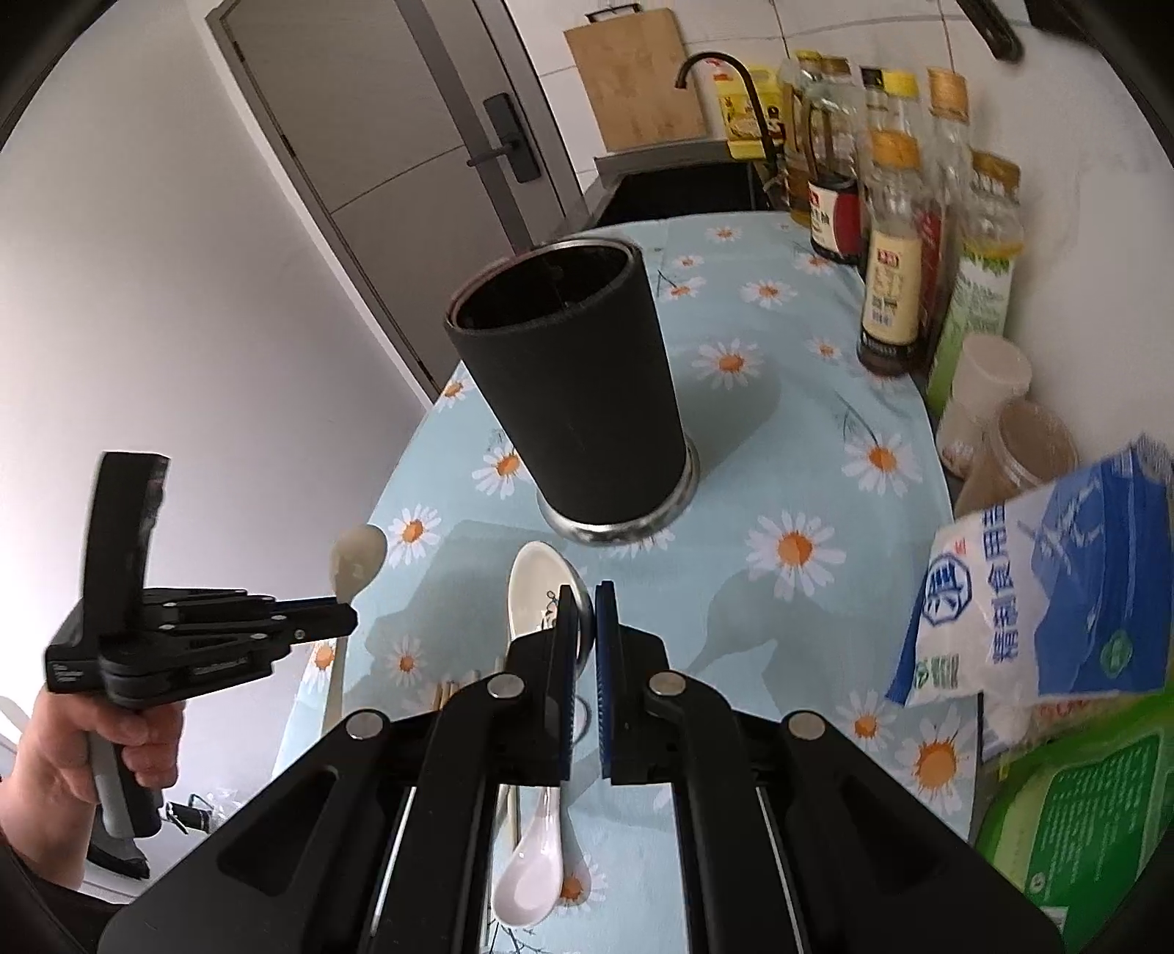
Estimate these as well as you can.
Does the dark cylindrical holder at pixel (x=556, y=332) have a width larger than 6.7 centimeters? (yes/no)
yes
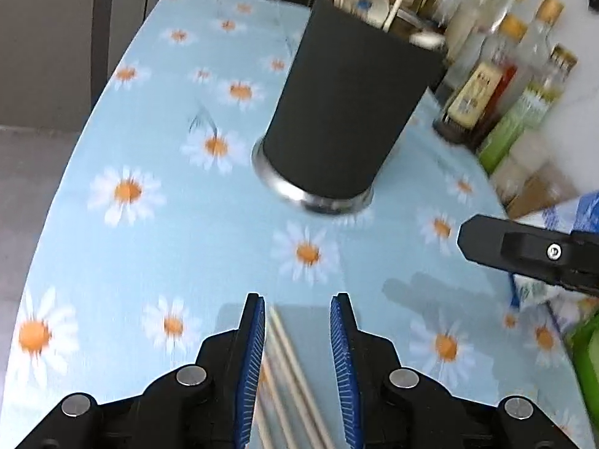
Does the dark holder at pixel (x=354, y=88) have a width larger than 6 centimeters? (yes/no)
yes
